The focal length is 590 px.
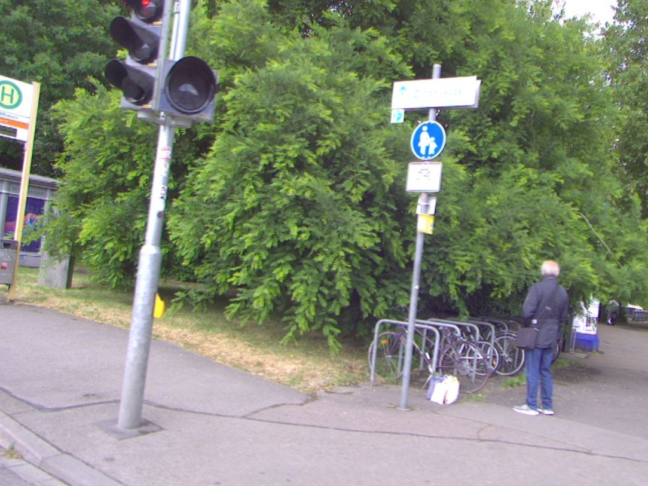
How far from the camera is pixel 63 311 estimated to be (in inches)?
402

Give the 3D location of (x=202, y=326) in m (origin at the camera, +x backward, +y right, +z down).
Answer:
(-9.68, -1.92, 1.30)

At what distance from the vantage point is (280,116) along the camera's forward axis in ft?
25.0

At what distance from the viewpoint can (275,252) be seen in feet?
26.8

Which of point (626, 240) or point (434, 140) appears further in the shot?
point (626, 240)

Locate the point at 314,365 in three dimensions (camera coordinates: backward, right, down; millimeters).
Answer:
(-7863, -125, 1578)

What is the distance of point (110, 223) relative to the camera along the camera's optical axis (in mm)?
10279

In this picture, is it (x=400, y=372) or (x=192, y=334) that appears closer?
(x=400, y=372)

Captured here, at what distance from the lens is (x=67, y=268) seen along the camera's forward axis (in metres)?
14.6

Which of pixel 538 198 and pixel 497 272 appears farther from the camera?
pixel 538 198

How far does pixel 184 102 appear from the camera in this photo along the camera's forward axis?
179 inches

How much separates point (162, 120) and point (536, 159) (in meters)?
8.04

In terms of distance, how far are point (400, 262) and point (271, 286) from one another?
6.34 ft

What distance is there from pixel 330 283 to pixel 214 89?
12.2 ft

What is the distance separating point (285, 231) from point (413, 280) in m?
2.21

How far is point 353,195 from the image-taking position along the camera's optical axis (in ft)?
26.8

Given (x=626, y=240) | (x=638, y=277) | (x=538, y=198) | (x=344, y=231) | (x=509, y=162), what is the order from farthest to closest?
(x=509, y=162) > (x=538, y=198) > (x=626, y=240) > (x=638, y=277) > (x=344, y=231)

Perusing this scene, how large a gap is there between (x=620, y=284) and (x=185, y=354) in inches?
262

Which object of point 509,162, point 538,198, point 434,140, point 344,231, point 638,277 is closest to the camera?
point 434,140

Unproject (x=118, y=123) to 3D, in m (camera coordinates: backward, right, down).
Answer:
(-10.06, -3.29, -1.85)

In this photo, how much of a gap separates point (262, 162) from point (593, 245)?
6.27m

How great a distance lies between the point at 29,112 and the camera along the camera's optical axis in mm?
10477

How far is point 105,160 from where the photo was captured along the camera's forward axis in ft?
35.5
